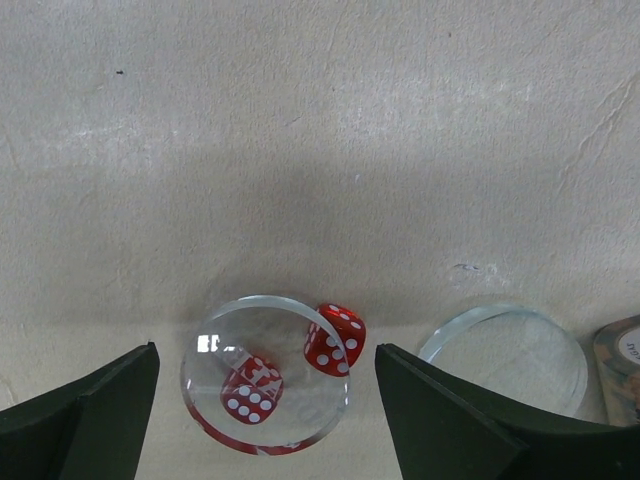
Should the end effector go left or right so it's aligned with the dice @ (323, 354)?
Right
